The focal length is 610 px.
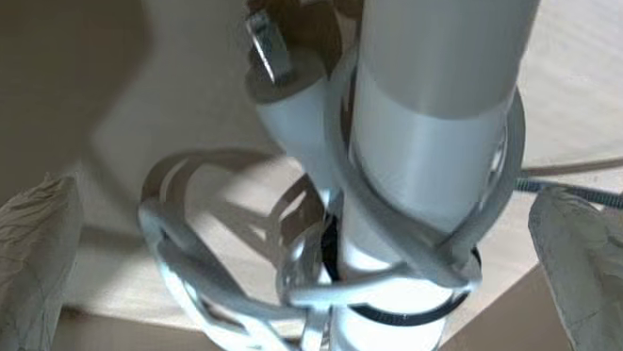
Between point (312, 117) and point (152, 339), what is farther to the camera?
point (152, 339)

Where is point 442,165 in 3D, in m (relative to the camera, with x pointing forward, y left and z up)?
(0.134, -0.028, 0.002)

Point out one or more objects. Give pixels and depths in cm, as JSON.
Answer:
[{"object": "hair dryer", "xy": [407, 211], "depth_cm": 14.1}]

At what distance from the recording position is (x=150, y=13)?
6.12 inches

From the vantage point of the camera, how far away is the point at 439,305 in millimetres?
157

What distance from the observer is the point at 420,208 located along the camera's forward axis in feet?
0.46

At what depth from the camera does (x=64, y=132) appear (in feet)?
0.57

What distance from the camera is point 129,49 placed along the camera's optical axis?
0.16 metres

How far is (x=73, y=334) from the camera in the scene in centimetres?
22.2

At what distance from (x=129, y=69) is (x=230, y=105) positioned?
0.03 metres

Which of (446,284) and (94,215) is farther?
(94,215)

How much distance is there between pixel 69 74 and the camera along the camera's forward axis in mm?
162

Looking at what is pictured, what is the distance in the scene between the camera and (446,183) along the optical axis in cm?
13.7

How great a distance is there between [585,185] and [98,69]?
0.17 meters

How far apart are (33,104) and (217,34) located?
0.06 m

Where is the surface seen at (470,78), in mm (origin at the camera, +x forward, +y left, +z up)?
(123, -30, 18)

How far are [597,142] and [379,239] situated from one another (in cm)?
11.4
